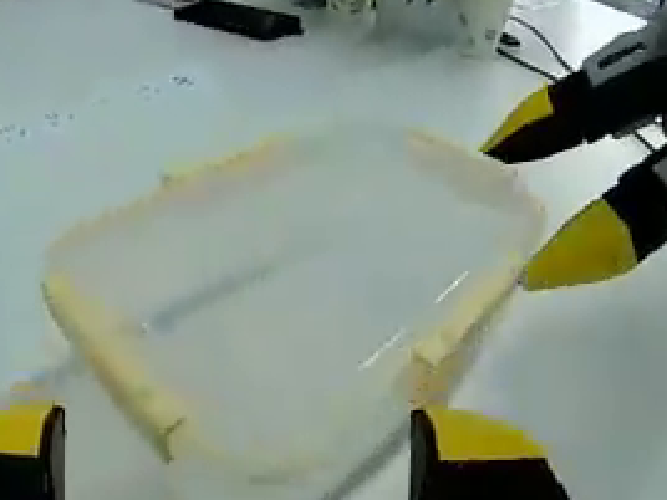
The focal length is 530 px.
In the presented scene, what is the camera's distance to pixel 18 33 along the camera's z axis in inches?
21.32

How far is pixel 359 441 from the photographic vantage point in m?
0.19

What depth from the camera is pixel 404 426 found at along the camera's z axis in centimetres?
20.0

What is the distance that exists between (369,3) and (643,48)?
56.2 cm

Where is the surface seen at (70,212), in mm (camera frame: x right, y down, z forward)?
(-148, -18, 272)

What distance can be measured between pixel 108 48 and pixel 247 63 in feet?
0.53

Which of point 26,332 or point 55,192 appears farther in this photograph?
point 55,192

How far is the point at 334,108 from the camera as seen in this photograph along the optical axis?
0.44 metres

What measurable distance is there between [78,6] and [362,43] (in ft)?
1.43

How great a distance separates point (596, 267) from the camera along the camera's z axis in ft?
0.59

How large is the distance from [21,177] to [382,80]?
1.162 ft

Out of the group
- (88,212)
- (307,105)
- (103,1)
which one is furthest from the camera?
(103,1)

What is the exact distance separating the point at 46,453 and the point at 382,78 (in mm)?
491

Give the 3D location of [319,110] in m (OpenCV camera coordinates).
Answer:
(-0.010, -0.116, 0.431)

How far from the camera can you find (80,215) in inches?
10.71

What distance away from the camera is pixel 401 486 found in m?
0.18

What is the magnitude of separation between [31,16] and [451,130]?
23.88 inches

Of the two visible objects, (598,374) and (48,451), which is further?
(598,374)

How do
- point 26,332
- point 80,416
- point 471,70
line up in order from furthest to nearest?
point 471,70 > point 26,332 > point 80,416

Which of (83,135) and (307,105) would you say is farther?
(307,105)

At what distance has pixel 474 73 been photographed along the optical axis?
577 millimetres

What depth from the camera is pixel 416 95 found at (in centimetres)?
49.0

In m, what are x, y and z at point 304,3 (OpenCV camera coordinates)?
(-0.036, -0.384, 0.762)
